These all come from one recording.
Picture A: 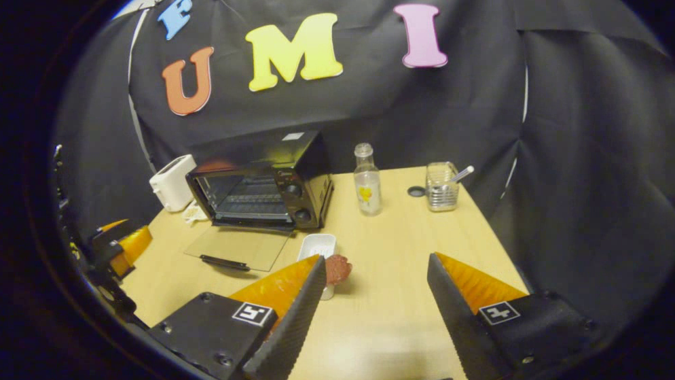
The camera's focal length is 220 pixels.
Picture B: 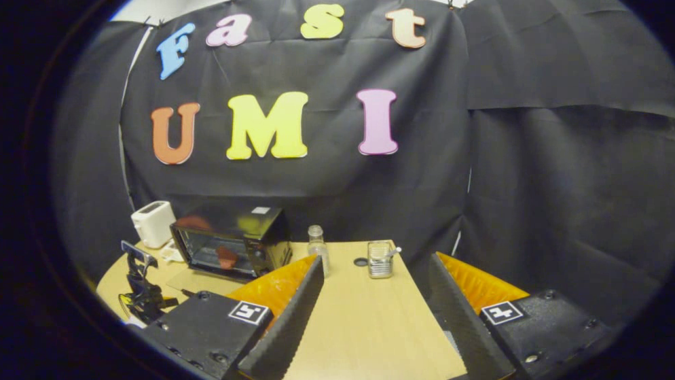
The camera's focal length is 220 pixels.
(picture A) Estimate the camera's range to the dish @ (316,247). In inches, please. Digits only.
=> 18.4
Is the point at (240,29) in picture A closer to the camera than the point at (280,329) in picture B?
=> nope
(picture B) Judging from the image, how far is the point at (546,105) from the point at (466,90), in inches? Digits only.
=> 17.9
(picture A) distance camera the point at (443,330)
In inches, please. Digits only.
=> 9.7
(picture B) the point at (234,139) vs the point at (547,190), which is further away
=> point at (234,139)
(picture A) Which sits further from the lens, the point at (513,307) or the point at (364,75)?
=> point at (364,75)
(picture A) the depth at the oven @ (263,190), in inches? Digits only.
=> 24.8
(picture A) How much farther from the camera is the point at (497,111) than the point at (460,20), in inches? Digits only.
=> 6.7
